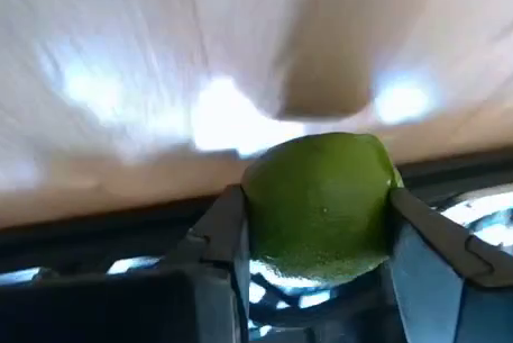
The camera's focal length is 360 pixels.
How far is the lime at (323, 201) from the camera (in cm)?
9.7
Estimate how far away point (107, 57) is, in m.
0.068
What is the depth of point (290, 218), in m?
0.091
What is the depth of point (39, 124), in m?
0.084
